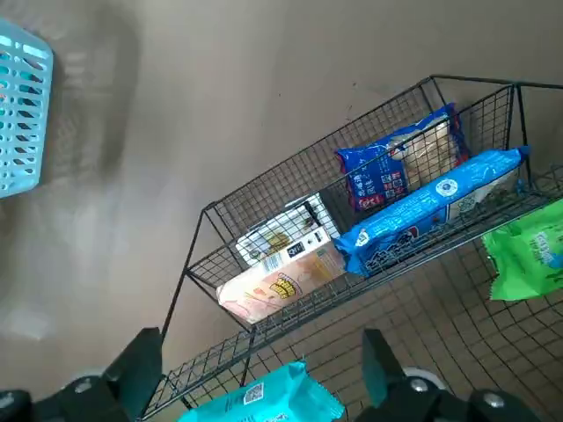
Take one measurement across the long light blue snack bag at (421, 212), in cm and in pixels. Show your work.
Physical size ≈ 23.1 cm
Opposite edges: (346, 260), (525, 147)
Size in pixels = √((525 - 346)² + (260 - 147)²) = 212 px
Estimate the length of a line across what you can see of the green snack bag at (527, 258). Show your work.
Physical size ≈ 5.2 cm
Opposite edges: (522, 217), (533, 297)
Size in pixels = √((533 - 522)² + (297 - 217)²) = 81 px
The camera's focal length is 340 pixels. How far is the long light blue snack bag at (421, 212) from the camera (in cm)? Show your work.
Distance = focal length · physical size / size in pixels = 340 · 23.1 / 212 = 37.0 cm
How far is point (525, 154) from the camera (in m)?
0.37
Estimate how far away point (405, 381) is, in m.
0.10
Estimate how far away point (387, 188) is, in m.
0.53
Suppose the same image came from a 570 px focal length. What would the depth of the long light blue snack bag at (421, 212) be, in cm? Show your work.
Distance = focal length · physical size / size in pixels = 570 · 23.1 / 212 = 62.1 cm
